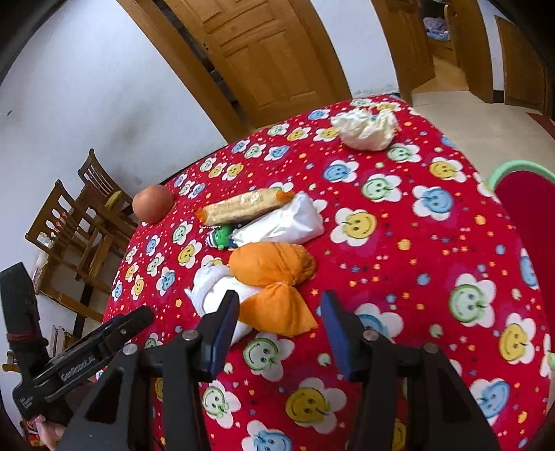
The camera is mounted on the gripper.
**Is pixel x=147, y=184 or is pixel x=414, y=89 the farther one from the camera?**
Pixel x=147, y=184 is farther.

**Estimate the real-world distance between pixel x=147, y=184 and pixel x=414, y=89. A rough figure will do.**
Just about 106 inches.

**Check whether the distance from the camera to pixel x=288, y=62 is below 30 inches.**
no

**how far pixel x=288, y=62 from pixel x=362, y=375
A rough figure will do.**
approx 67 inches

**Check whether pixel x=296, y=374 lies at a greater depth than pixel x=362, y=375.**
yes

